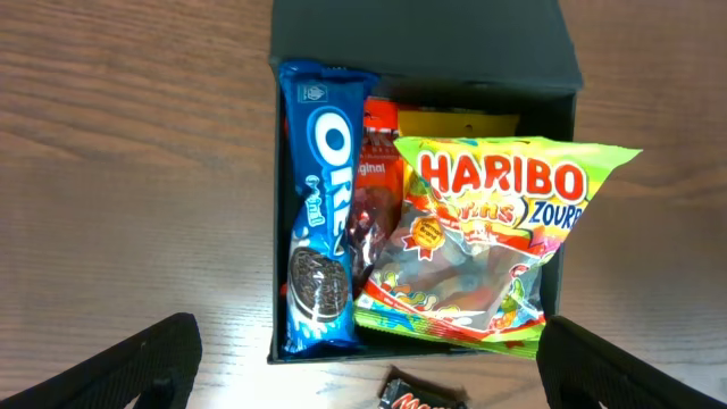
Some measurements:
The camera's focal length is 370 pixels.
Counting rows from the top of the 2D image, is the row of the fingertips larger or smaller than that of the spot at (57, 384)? Smaller.
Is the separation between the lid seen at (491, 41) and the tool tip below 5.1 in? No.
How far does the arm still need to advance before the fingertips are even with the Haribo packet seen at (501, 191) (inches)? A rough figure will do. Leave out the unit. 5
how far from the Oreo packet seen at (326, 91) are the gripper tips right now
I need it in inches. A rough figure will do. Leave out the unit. 6
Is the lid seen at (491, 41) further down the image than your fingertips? No.
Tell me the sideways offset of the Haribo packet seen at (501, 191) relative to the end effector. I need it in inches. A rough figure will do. right: 3
